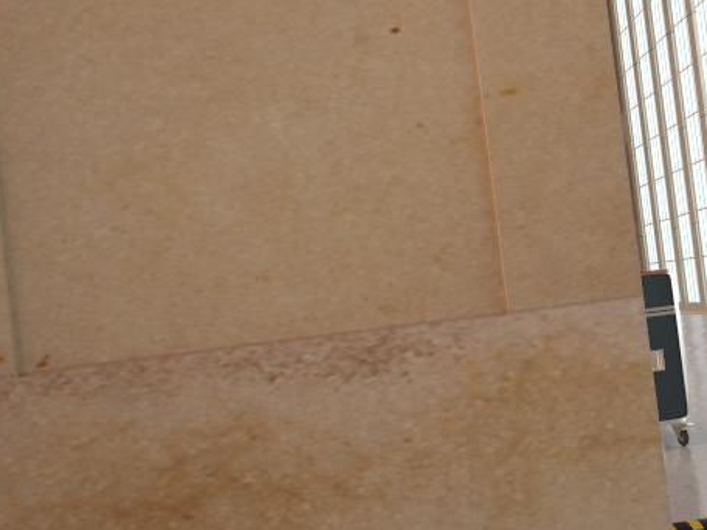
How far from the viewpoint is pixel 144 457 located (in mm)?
5457

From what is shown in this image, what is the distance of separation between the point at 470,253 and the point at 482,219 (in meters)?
0.15

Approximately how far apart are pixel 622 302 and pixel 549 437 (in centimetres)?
61

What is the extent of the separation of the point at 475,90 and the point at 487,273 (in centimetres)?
74

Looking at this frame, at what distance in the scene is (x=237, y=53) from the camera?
5.52 m

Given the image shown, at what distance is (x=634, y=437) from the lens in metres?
5.42

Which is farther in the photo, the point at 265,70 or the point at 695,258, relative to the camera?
the point at 695,258

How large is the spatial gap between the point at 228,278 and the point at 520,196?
1.20 m

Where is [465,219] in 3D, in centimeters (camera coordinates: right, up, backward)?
(45, 18, -549)

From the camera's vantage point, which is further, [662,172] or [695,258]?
[662,172]

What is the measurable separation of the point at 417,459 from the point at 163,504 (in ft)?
3.28

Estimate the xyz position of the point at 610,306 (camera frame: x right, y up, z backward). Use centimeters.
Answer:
(103, -17, -544)

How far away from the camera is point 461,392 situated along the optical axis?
5.44 metres

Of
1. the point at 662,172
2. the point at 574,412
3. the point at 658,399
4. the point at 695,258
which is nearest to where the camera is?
the point at 574,412

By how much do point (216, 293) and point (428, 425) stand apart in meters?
0.99

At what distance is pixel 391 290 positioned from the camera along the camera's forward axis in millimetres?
5485

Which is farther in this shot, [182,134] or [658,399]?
[658,399]

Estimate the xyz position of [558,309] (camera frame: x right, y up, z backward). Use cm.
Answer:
(82, -18, -544)

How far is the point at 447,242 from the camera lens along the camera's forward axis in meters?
5.49

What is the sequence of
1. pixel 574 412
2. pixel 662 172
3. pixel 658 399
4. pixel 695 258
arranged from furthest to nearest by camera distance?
pixel 662 172, pixel 695 258, pixel 658 399, pixel 574 412

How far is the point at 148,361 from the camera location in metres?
5.47

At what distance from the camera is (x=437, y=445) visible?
5.43m

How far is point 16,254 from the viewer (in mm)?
5516
